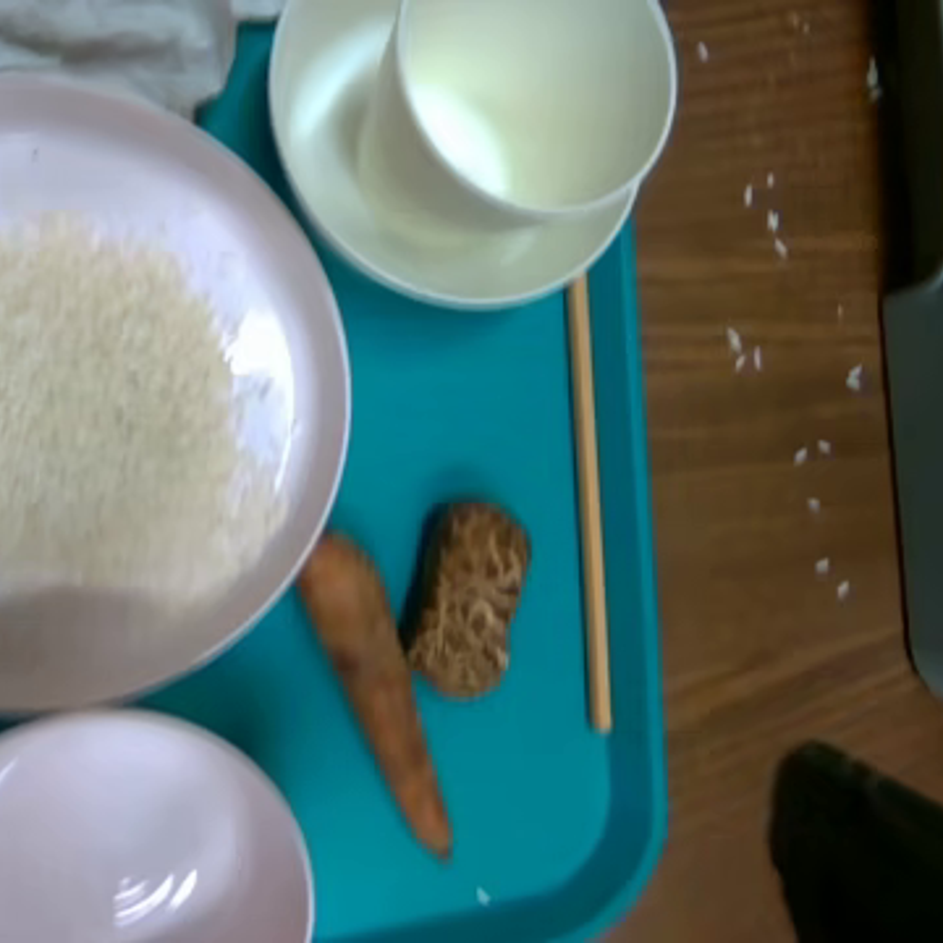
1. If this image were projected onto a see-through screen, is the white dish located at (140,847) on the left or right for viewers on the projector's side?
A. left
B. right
A
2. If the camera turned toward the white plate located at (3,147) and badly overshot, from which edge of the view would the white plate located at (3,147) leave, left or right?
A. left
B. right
B
